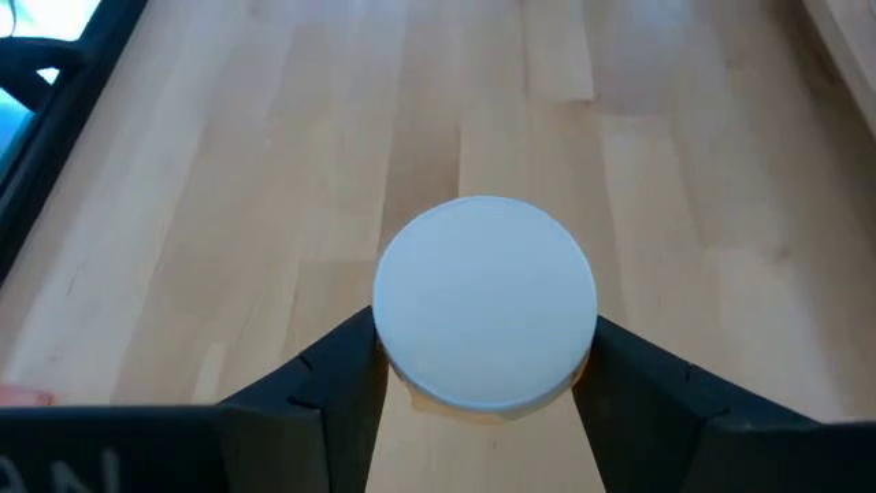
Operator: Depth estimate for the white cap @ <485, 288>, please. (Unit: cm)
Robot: The white cap @ <485, 288> sits about 8.9 cm away.
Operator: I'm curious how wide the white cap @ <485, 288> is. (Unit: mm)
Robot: 44 mm, roughly.
